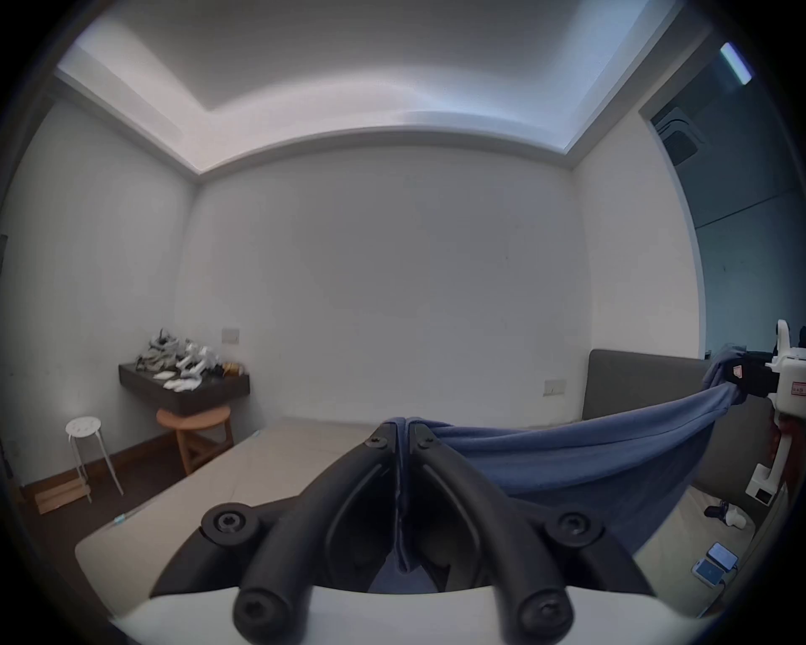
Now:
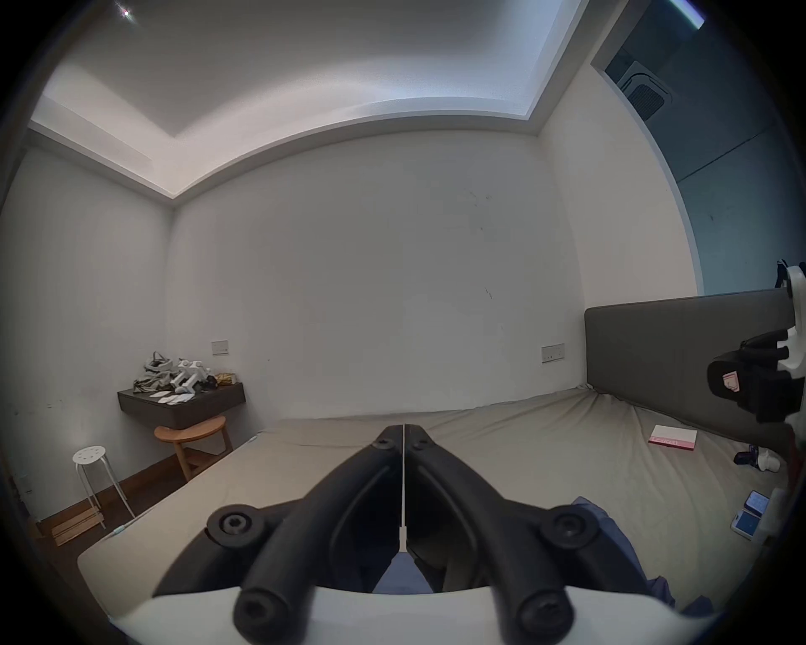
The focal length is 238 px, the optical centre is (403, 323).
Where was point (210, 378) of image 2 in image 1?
[218, 367]
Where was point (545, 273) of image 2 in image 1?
[559, 310]
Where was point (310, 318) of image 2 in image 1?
[326, 321]
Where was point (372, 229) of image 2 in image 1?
[400, 243]
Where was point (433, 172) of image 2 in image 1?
[467, 194]
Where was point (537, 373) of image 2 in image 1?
[537, 404]
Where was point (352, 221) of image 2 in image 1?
[381, 231]
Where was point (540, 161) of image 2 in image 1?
[571, 198]
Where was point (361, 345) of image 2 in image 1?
[374, 355]
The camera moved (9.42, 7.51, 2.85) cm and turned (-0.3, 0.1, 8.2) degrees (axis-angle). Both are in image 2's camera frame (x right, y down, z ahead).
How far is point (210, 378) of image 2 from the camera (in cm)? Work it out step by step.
Same point in image 1: (218, 367)
Lens distortion: too large to triangulate
Depth by eye ≈ 111.9 cm
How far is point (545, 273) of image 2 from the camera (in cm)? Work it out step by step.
Same point in image 1: (559, 310)
Lens distortion: too large to triangulate
Depth by eye ≈ 127.1 cm
